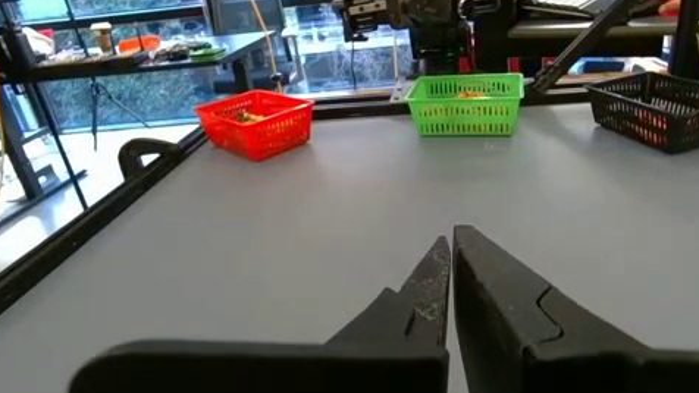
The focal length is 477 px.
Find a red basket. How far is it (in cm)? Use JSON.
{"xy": [256, 123], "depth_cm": 61.0}
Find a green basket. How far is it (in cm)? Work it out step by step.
Position in the image: (466, 103)
Edge pixels: (408, 103), (518, 103)
Size in the image = 518 - 408 = 110 px
Physical size: about 14.2 cm
Distance = focal length * physical size / size in the image = 477 * 14.2 / 110 = 61.6 cm
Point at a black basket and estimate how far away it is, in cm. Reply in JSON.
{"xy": [665, 114], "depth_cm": 51.6}
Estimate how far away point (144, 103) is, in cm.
345.8
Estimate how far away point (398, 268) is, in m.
0.39
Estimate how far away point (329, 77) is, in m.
3.28
